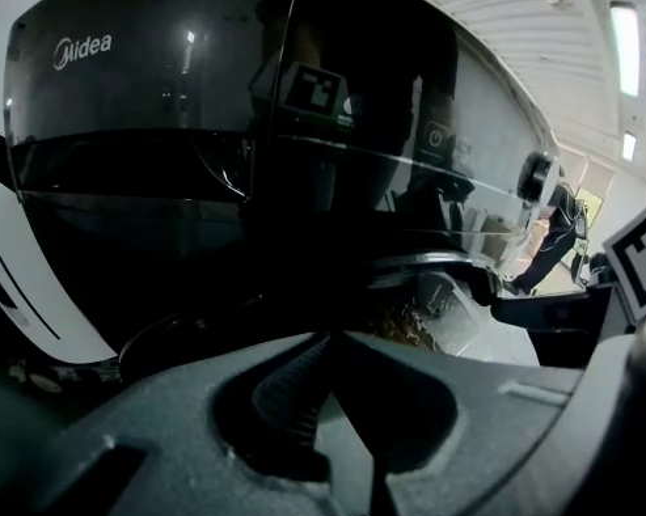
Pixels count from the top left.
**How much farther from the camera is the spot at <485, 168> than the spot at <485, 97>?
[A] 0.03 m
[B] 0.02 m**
[A]

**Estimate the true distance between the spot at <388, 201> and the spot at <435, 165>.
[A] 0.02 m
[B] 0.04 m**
[B]

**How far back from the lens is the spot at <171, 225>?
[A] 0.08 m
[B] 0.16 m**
[A]

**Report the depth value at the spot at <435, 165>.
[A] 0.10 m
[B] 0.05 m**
[A]

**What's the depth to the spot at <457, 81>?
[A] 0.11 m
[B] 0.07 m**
[B]

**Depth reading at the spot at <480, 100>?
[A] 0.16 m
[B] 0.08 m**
[B]

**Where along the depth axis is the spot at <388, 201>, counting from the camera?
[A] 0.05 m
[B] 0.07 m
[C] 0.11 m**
[C]

